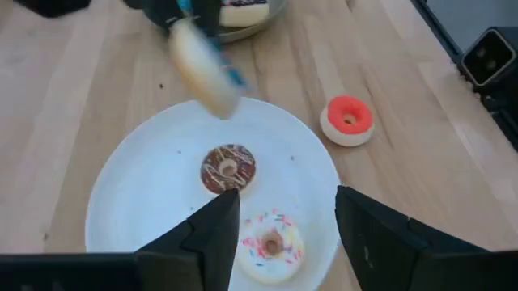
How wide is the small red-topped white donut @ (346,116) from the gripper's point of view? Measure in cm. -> 4.8 centimetres
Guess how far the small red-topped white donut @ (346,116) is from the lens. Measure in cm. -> 24.8 centimetres
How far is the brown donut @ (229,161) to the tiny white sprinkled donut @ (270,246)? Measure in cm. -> 7.5 centimetres
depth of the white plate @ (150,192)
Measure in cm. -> 22.3 centimetres
